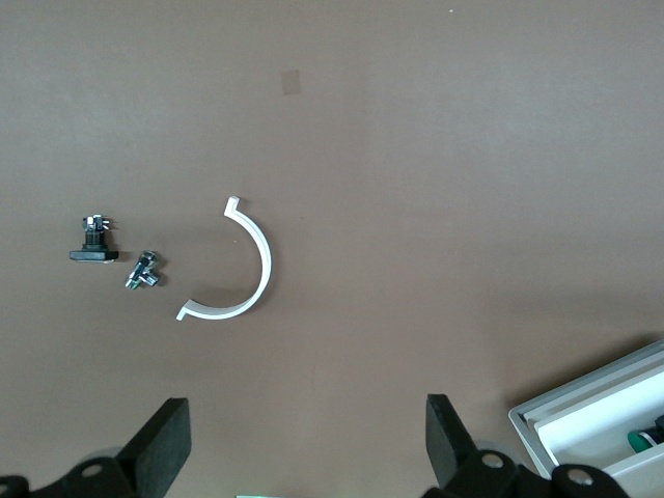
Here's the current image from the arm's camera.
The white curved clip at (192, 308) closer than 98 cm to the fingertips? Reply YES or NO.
YES.
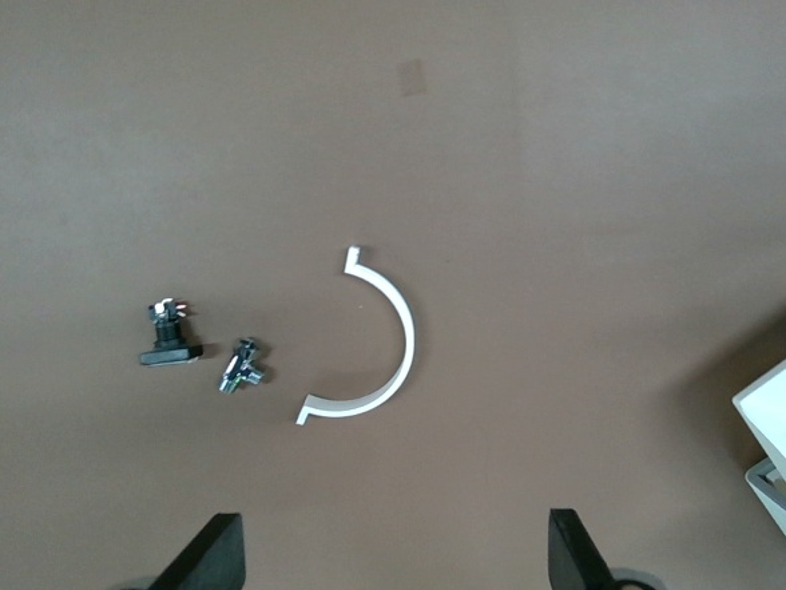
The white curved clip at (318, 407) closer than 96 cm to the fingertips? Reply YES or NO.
YES.
